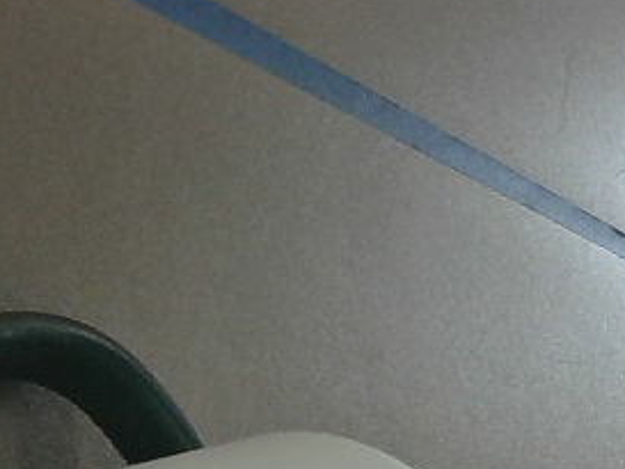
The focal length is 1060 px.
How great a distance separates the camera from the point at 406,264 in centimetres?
30.1

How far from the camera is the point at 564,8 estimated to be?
15.51 inches

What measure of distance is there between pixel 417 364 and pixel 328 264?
46 mm

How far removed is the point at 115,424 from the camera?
0.211 metres

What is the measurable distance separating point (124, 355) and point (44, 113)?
0.051 meters

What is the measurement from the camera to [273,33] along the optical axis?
27.0 centimetres

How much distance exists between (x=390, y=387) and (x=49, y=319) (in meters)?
0.115

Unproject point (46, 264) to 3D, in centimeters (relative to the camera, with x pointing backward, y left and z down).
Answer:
(-21.1, 5.2, 0.6)

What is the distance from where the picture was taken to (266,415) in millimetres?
252

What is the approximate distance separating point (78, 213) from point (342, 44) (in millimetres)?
102

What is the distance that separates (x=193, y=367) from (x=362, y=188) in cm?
8.0

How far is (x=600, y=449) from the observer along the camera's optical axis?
1.241 feet

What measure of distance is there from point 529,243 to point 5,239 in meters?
0.200

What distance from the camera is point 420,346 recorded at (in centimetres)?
30.3

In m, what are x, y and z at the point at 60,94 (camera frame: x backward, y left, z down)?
(-0.219, 0.051, -0.028)

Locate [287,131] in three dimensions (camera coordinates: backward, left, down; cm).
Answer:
(-26.9, 0.6, -2.6)

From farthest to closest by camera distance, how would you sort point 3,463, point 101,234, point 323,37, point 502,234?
point 502,234 > point 323,37 > point 101,234 > point 3,463

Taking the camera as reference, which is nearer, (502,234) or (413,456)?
(413,456)

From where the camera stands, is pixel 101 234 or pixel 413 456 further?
pixel 413 456

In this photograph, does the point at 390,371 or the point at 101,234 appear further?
the point at 390,371

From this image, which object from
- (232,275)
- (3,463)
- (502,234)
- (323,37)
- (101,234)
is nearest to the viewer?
(3,463)

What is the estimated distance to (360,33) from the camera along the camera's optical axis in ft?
0.975

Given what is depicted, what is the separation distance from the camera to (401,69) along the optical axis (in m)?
0.311
